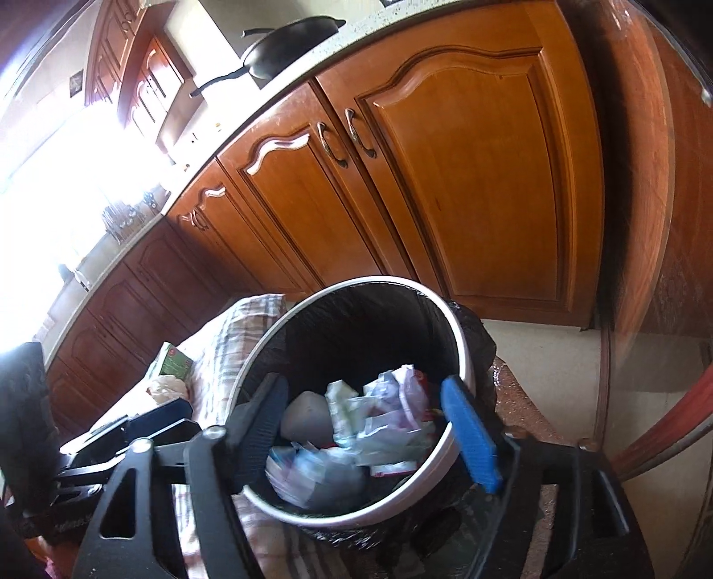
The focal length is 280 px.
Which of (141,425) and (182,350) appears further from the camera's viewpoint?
(182,350)

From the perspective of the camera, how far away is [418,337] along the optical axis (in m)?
0.242

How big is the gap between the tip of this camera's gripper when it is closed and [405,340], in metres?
0.130

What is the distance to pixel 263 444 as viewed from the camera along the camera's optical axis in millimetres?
85

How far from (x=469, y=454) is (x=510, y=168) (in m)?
0.442

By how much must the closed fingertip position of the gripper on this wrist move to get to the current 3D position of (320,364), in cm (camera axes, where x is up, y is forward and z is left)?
(-2.2, 14.1, 4.4)

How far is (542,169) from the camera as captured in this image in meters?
0.329

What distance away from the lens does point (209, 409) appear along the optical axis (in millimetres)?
237

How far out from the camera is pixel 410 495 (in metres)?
0.108

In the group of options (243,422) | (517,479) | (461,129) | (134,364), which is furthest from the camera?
(134,364)

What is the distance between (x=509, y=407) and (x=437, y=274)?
1.199 feet

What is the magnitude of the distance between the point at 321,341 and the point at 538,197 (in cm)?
41.5

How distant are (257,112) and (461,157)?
449 millimetres

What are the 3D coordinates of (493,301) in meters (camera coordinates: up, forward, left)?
(0.010, 0.622, -0.320)

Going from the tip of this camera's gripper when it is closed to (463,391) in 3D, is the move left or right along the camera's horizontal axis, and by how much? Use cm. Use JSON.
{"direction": "right", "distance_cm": 3.9}

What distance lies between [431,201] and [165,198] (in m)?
1.841

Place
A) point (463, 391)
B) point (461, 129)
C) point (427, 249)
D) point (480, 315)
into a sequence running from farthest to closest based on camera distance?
point (480, 315)
point (427, 249)
point (461, 129)
point (463, 391)

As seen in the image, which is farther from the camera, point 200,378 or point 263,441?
point 200,378

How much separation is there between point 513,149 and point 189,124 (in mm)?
1972

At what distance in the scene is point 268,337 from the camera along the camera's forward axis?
252mm

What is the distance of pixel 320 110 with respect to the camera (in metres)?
0.426

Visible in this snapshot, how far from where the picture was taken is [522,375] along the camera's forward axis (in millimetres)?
572

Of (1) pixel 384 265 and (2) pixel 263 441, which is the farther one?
(1) pixel 384 265

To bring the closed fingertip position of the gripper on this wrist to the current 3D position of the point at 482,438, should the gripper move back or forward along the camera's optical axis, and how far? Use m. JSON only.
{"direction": "back", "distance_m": 0.053}

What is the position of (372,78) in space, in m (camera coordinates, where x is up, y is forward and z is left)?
(0.375, 0.339, -0.016)

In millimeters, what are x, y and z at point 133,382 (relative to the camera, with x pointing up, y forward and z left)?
(-434, 1105, 1297)

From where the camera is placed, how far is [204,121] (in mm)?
1218
